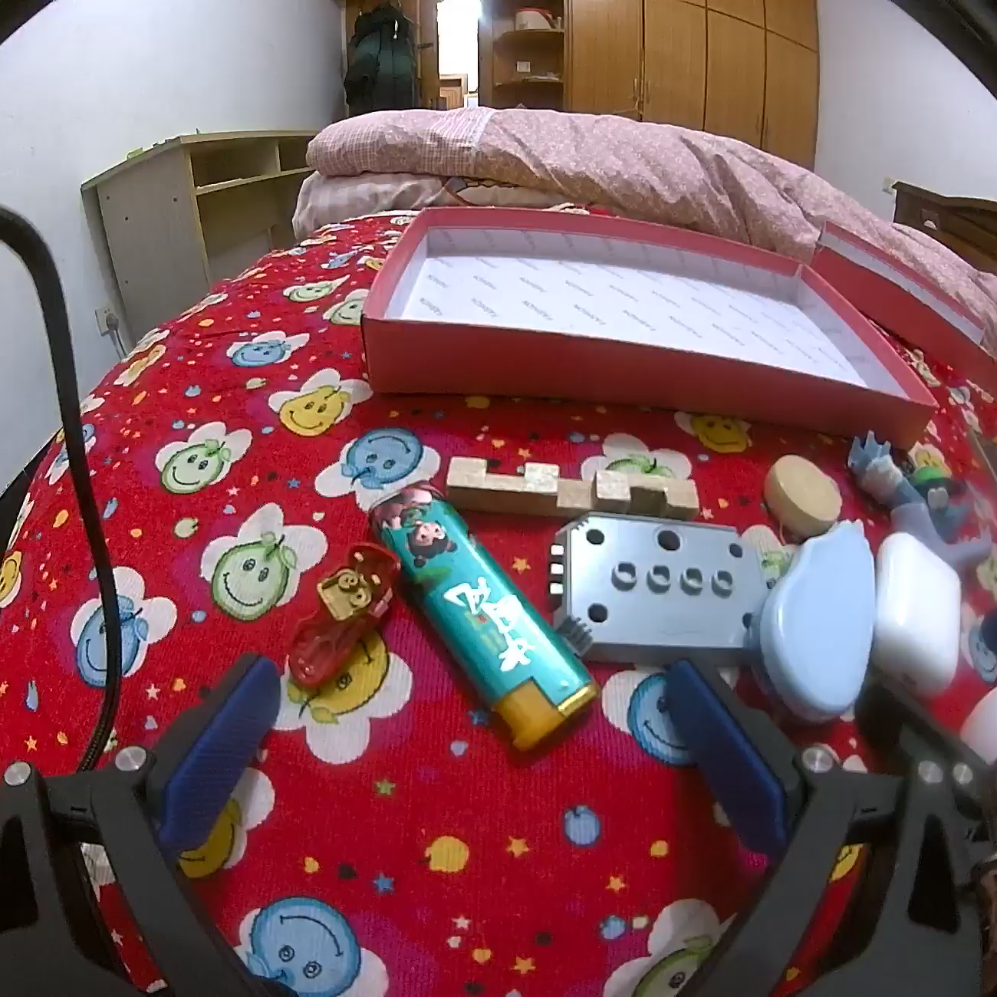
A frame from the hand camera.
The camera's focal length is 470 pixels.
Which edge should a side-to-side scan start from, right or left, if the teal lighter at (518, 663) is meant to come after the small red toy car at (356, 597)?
left
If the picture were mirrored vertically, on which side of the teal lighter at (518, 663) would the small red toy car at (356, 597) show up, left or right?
left
